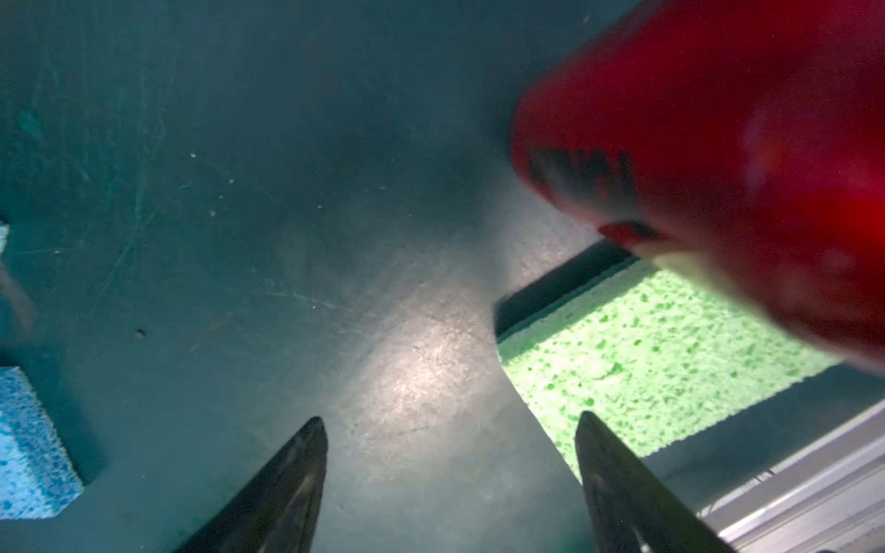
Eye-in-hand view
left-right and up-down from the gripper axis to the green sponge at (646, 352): right 8.1 cm, up 0.1 cm
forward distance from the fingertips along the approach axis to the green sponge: 3.0 cm
